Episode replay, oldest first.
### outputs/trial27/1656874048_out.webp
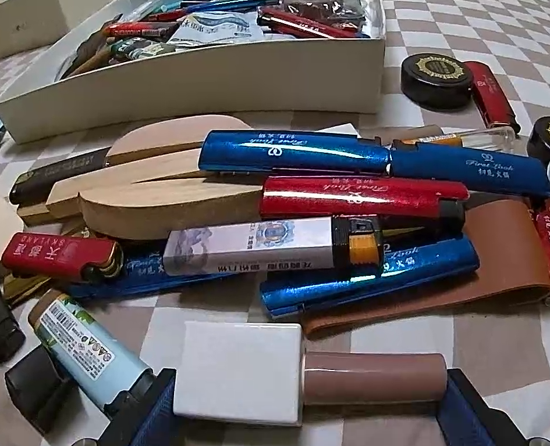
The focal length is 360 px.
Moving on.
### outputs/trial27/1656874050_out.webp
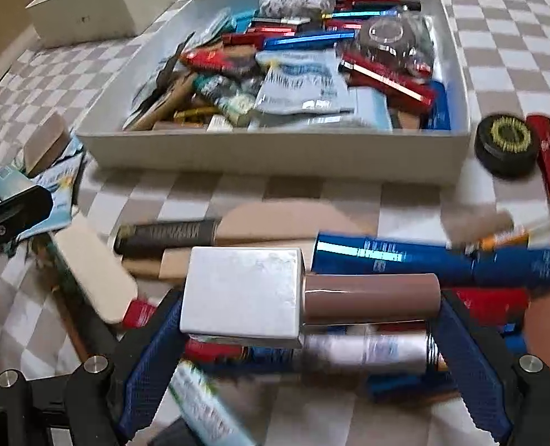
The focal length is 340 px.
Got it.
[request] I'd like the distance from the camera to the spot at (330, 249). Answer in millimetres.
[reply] 170 millimeters
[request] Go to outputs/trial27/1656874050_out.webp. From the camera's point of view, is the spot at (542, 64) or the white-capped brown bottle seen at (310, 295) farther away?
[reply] The spot at (542, 64)
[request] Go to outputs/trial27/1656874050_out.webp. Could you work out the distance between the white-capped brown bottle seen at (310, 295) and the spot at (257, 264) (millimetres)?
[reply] 20 millimeters
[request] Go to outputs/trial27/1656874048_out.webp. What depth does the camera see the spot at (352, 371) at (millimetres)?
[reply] 96 millimeters
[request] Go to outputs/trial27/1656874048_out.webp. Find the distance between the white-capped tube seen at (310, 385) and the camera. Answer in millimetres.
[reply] 96 millimeters
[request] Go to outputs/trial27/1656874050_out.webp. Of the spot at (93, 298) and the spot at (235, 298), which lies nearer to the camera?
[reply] The spot at (235, 298)
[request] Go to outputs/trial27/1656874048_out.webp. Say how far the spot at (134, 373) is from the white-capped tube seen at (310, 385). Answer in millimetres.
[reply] 62 millimeters
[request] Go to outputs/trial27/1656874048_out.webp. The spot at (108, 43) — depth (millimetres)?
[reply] 280 millimeters
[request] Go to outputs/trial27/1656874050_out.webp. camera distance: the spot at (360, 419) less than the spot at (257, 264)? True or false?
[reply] False
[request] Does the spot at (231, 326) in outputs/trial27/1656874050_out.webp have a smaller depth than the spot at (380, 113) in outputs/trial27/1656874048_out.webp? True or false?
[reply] True
